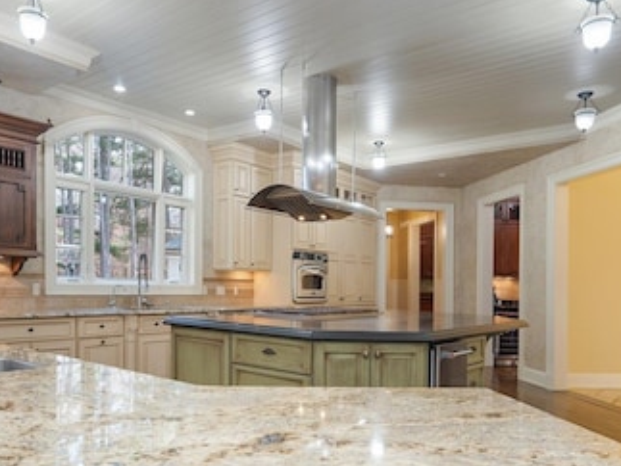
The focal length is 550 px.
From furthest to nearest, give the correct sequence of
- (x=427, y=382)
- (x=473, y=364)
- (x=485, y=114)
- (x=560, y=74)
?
(x=485, y=114) → (x=560, y=74) → (x=473, y=364) → (x=427, y=382)

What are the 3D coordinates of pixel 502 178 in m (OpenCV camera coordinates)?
(2.43, -0.67, 7.33)

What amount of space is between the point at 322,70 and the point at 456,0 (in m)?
1.25

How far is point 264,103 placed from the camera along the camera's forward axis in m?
5.01

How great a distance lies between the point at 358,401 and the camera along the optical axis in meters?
1.25

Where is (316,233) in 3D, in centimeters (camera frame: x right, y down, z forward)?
(5, 4, 676)

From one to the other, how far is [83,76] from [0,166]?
1.04 metres

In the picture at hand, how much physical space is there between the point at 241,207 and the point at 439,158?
2412mm

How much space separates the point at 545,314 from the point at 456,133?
224 centimetres

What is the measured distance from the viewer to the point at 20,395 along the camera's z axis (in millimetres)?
1224

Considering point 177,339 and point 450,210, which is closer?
point 177,339

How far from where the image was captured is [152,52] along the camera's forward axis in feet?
13.7

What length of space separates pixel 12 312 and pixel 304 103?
9.26ft

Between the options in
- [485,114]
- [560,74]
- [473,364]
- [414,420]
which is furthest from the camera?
[485,114]

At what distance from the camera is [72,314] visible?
13.5ft

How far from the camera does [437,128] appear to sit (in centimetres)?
601

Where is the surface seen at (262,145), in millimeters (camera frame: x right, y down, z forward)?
(-574, -980, 6384)

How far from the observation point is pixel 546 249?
631cm

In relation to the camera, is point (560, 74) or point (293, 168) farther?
point (293, 168)

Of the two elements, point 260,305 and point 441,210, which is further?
point 441,210

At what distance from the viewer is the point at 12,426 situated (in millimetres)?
960

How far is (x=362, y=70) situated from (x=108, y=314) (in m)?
2.84

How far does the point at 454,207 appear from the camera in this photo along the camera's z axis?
820 cm
